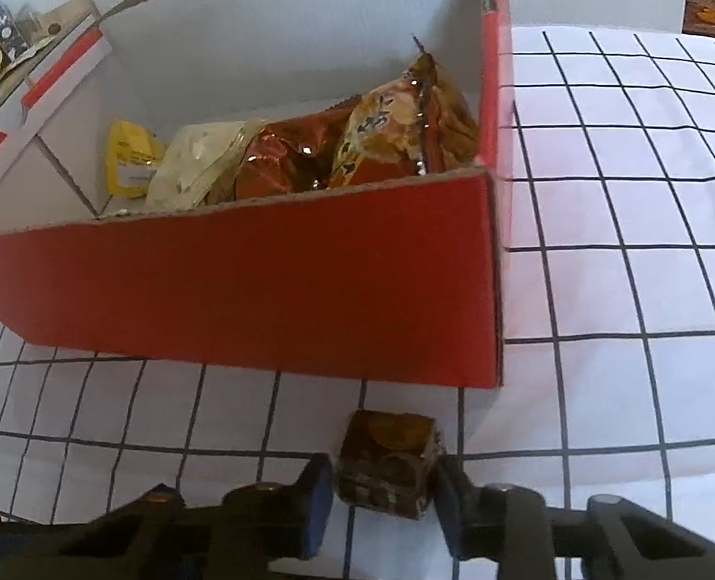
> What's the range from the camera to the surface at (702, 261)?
0.186 m
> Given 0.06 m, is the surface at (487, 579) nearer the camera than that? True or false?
False
